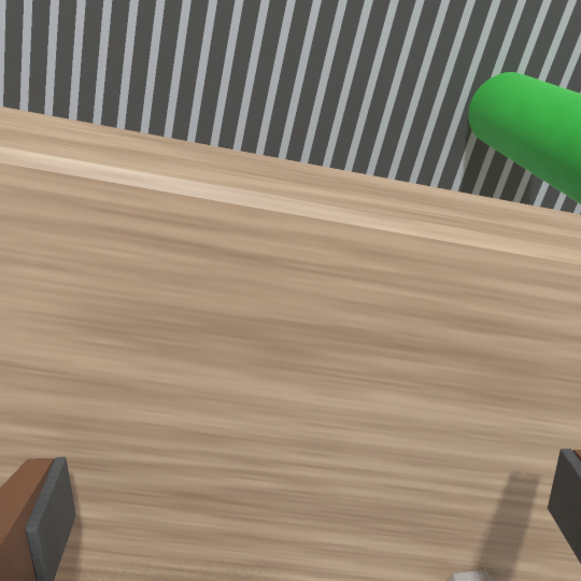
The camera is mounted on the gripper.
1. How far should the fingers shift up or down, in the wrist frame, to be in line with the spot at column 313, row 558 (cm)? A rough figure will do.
3 centimeters down
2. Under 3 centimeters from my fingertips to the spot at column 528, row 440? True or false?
false
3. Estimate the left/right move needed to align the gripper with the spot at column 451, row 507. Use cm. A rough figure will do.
3 centimeters to the right
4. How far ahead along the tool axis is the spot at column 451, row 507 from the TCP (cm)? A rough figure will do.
about 1 centimeter
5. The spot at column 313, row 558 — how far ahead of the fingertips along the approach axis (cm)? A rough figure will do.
about 1 centimeter
